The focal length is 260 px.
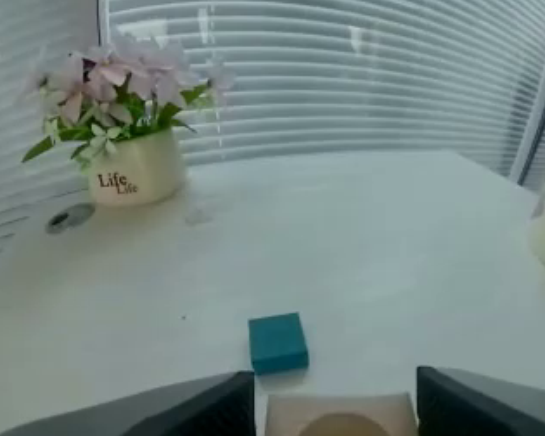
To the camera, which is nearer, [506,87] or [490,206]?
[490,206]

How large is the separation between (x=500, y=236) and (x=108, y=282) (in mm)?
394

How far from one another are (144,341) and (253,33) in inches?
15.95

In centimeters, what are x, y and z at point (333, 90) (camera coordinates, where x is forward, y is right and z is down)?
(42.6, 9.5, -22.2)

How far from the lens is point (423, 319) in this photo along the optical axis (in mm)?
146

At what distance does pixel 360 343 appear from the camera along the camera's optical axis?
138mm

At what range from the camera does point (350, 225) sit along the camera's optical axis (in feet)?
0.83

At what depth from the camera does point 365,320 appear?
0.15 meters

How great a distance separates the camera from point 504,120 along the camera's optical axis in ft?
1.77

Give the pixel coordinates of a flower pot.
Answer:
[120, 170]

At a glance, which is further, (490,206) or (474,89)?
(474,89)

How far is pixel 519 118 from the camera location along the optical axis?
54.9cm

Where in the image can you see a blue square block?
(279, 345)

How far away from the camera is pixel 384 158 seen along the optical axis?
0.44 meters

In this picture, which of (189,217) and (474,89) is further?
(474,89)

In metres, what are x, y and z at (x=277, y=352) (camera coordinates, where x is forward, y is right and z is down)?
(0.127, 0.000, 0.070)

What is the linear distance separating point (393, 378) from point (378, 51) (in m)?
0.50

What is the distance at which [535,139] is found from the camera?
56.4cm

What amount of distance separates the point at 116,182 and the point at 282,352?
283mm
